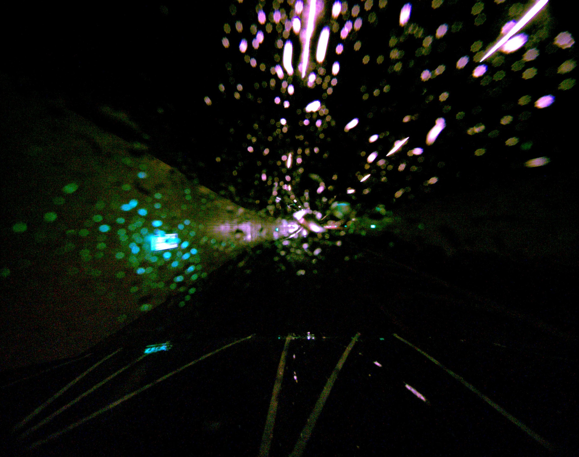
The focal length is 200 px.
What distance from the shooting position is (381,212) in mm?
24233

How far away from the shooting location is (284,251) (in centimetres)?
1479

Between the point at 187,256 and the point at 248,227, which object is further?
the point at 248,227

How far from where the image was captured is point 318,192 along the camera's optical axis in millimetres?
21437

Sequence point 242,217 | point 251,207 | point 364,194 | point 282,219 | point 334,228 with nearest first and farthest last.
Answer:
point 242,217 → point 251,207 → point 364,194 → point 282,219 → point 334,228

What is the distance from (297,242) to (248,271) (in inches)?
500

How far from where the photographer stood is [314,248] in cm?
1464

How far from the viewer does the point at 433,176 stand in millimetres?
13485

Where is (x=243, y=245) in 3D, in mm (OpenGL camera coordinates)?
(-3122, -962, -13473)

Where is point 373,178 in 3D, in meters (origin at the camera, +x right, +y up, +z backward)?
(6.15, 3.91, -15.12)

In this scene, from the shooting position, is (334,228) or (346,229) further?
(334,228)

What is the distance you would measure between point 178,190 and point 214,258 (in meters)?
3.38

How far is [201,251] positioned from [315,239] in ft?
52.2

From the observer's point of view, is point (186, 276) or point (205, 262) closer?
point (186, 276)

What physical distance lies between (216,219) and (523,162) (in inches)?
467

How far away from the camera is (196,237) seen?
20.0 feet

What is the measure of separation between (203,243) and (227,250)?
328 centimetres

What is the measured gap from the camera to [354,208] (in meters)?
40.5

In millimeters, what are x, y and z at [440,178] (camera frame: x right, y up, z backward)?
(9368, 3235, -12687)

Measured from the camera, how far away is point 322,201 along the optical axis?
29.3m

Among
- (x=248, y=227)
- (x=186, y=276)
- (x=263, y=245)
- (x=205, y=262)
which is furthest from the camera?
(x=263, y=245)

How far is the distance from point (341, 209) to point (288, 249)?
119ft

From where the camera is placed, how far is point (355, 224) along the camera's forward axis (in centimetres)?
4046
